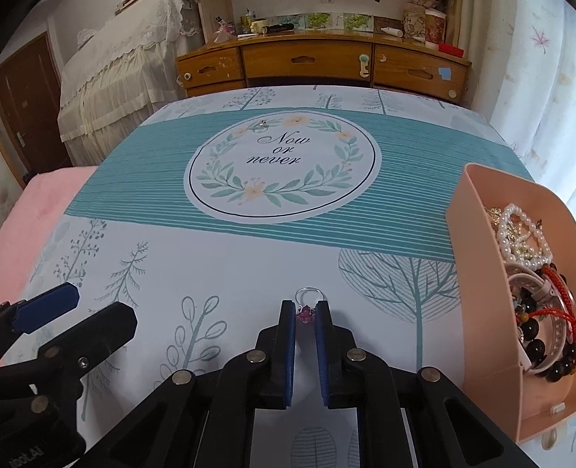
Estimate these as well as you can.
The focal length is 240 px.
Give the pixel coordinates of the jewelry-filled pink box.
(x=473, y=232)

